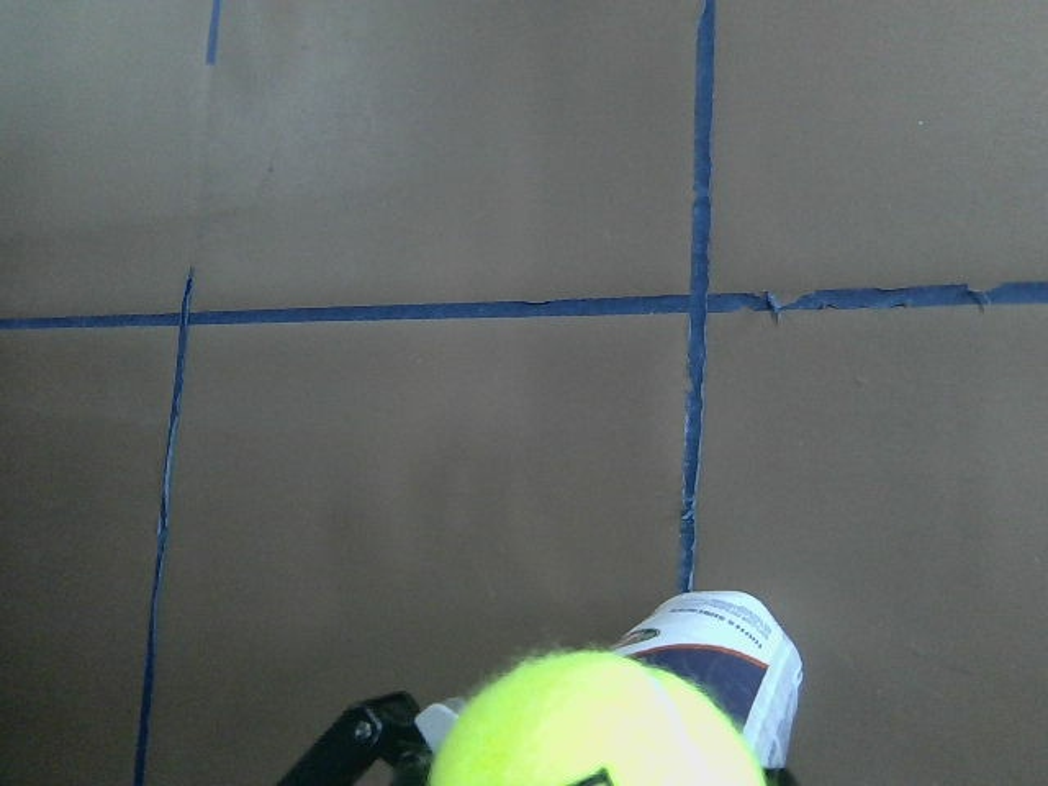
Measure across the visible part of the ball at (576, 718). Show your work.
Actual size: about 5.1 cm
Edge pixels: (459, 718), (727, 718)
Size in pixels = 727 - 459 = 268 px
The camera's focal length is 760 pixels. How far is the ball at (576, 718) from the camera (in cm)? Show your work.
Depth = focal length * actual size / size in pixels = 760 * 5.1 / 268 = 14.5 cm
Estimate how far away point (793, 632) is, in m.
0.367
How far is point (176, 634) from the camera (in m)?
0.556
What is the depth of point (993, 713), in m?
0.327
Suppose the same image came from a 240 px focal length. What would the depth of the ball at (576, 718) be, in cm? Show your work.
Depth = focal length * actual size / size in pixels = 240 * 5.1 / 268 = 4.6 cm
